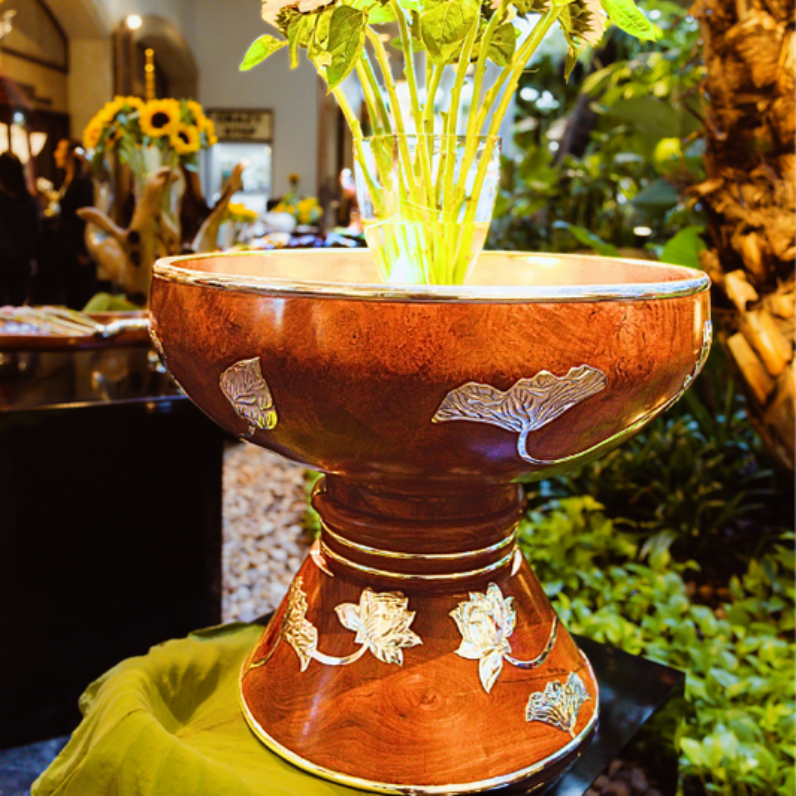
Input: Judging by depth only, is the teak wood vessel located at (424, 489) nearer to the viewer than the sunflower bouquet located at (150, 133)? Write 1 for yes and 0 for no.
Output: 1
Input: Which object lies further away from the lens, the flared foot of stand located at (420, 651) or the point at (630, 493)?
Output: the point at (630, 493)
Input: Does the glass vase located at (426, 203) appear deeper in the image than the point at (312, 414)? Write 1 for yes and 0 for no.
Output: 1
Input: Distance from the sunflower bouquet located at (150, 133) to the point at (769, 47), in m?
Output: 1.656m
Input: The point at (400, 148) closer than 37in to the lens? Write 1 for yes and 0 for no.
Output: 0
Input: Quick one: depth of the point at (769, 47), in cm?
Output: 224.5cm
